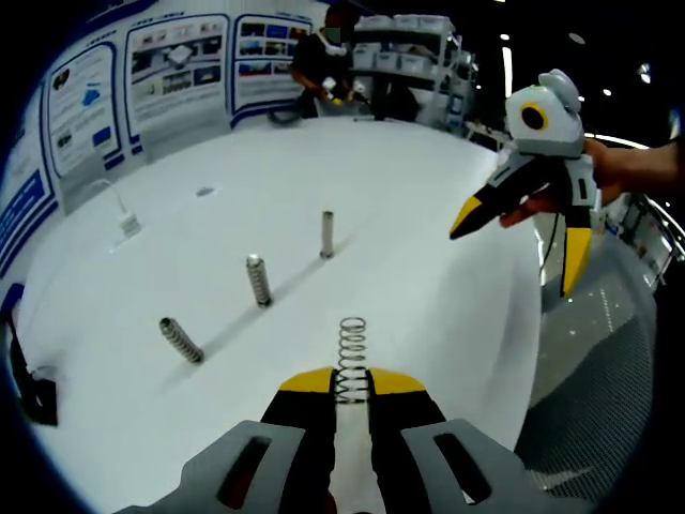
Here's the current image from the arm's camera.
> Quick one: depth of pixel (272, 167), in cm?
47.8 centimetres
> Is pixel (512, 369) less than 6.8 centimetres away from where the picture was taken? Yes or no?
no
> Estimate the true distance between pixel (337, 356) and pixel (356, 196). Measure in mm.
287 millimetres
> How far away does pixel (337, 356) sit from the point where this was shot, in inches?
7.1 inches
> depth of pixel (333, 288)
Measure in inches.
9.3 inches
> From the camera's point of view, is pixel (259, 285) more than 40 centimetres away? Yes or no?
no
